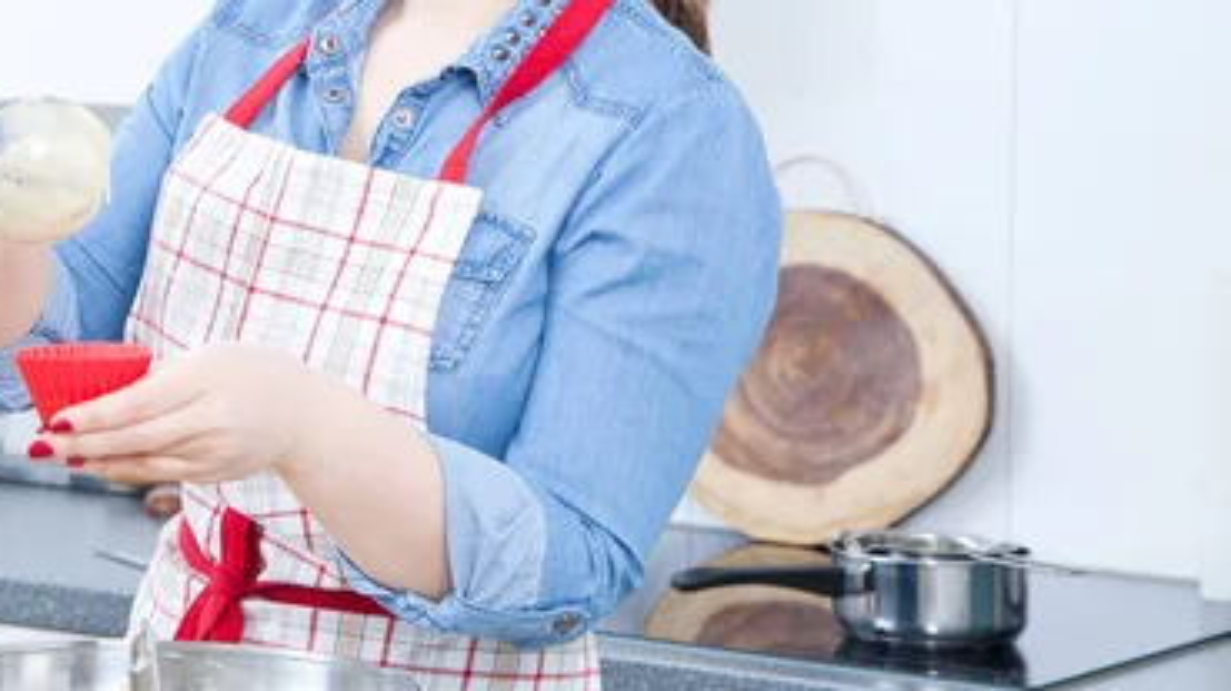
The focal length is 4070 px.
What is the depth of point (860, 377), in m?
3.80
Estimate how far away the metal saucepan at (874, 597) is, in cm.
336.2
